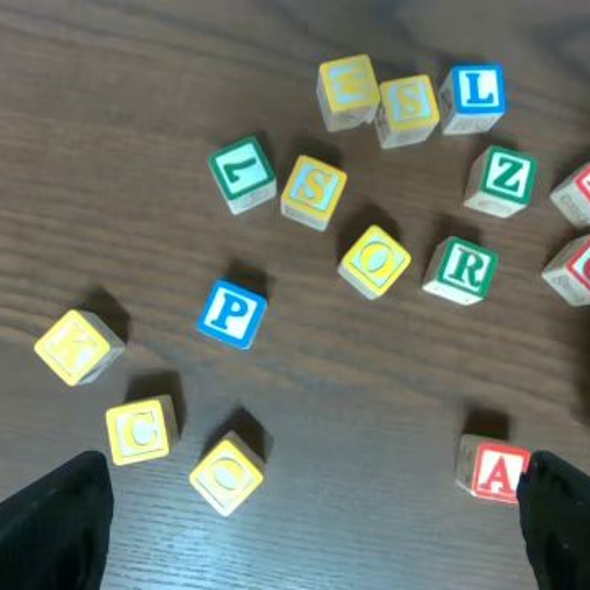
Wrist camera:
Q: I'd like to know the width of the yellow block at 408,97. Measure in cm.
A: 3.2
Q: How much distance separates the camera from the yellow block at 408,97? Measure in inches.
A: 12.2
